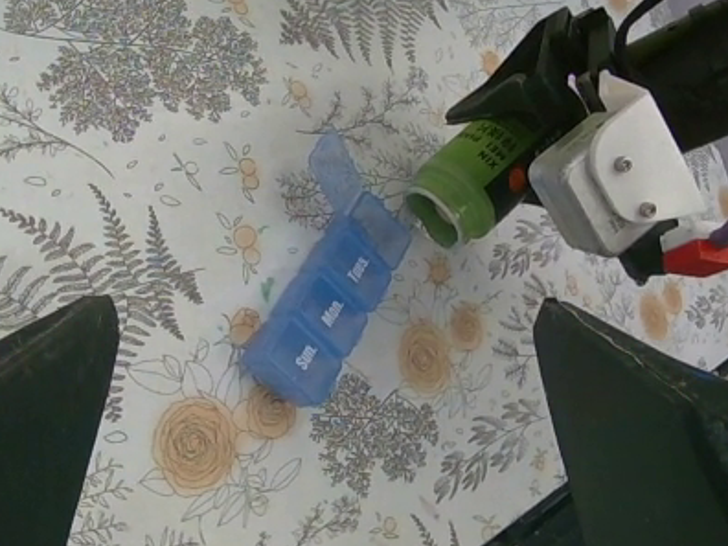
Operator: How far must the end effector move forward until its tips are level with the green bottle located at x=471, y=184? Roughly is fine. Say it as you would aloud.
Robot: one hundred sixty-one millimetres
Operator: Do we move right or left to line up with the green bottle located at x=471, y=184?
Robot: right
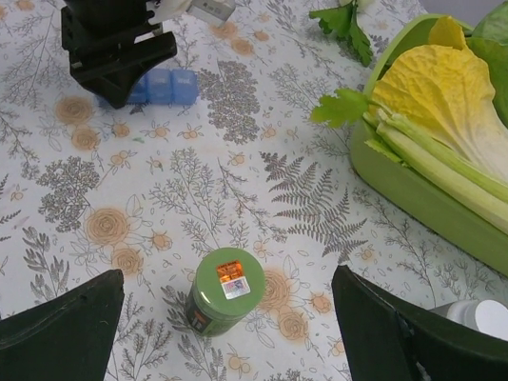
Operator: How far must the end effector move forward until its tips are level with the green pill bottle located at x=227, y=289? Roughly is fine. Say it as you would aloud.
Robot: fifty-three millimetres
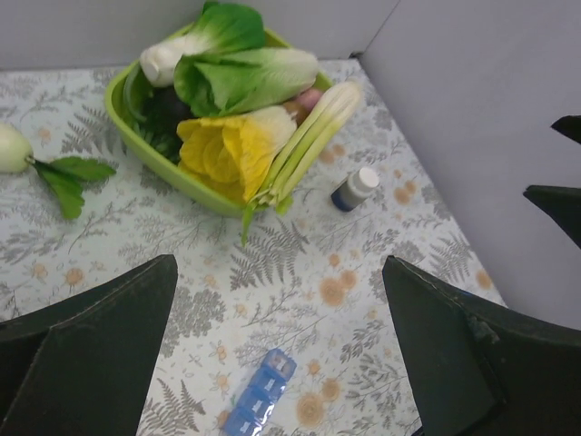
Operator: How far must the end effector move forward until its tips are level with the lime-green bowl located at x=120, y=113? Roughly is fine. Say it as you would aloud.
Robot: three hundred forty millimetres
